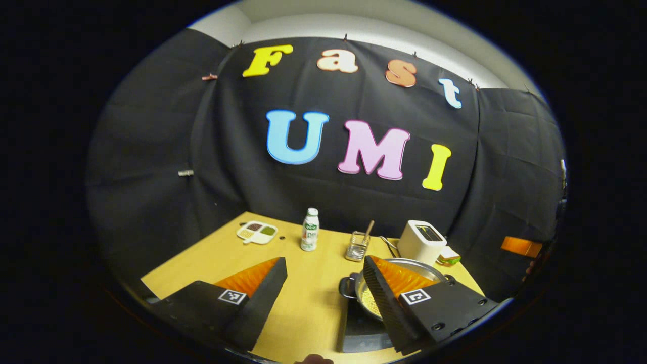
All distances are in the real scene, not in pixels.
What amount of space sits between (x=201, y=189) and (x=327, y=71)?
1120 millimetres

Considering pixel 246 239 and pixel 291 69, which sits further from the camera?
pixel 291 69

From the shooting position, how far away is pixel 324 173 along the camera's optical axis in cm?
83.1

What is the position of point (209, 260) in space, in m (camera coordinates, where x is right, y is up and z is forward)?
(-0.408, -0.309, 0.408)

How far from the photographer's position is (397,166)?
0.787 meters

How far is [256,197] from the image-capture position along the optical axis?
0.855 m

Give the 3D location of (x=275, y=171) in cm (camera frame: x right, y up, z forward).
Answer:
(-26.2, 8.2, 84.2)

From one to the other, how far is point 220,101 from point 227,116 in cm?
16.4

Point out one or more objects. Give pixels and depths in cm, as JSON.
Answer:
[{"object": "counter", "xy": [309, 303], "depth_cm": 33.8}]

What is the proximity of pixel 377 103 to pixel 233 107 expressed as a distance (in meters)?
0.838

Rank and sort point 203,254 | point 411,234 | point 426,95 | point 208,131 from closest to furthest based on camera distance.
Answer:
point 203,254
point 411,234
point 426,95
point 208,131

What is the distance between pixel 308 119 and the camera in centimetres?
77.3

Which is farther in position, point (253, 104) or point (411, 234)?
point (253, 104)

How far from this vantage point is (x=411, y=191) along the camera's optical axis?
31.58 inches

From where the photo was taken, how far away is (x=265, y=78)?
0.738 m

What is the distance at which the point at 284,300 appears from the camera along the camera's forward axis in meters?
0.334

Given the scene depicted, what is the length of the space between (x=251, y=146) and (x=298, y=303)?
2.784ft

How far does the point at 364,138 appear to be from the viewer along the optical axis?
774mm
